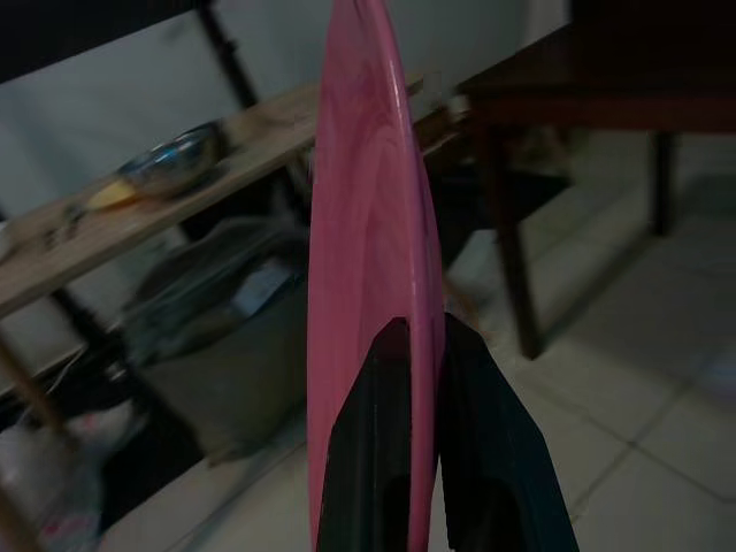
The scene depth at the plate at 369,265 is 0.17 m.
In this image, the depth of the surface at 603,464 is roughly 0.82 m.
The depth of the surface at 637,409 is 0.87 m.
In camera coordinates, the surface at 546,458 has a depth of 0.07 m.
In terms of distance to the camera, between the surface at 155,167 and the surface at 263,291 the larger belongs to the surface at 263,291.
From the viewpoint of this photo, the surface at 190,294 is 1.04 m away.
The surface at 190,294 and the plate at 369,265 are 0.96 m apart.
